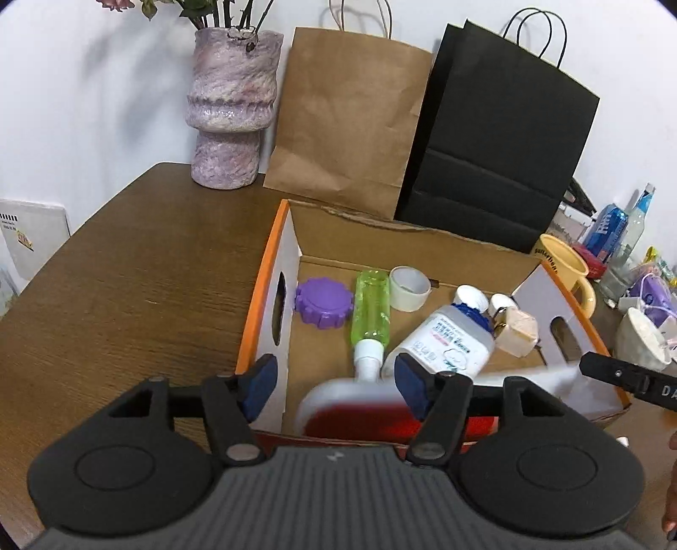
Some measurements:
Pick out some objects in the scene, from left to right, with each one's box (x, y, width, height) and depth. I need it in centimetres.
1. stone vase: [186, 28, 97, 161], 33.3 cm
2. cardboard box: [237, 200, 392, 235], 32.0 cm
3. brown paper bag: [264, 28, 168, 191], 39.0 cm
4. purple plastic lid: [295, 278, 58, 51], 27.3 cm
5. green bottle: [351, 270, 39, 111], 24.7 cm
6. white plastic bottle: [381, 304, 113, 75], 23.7 cm
7. white tape roll: [389, 266, 43, 46], 31.2 cm
8. black paper bag: [396, 22, 203, 230], 35.6 cm
9. yellow mug: [531, 234, 65, 84], 34.1 cm

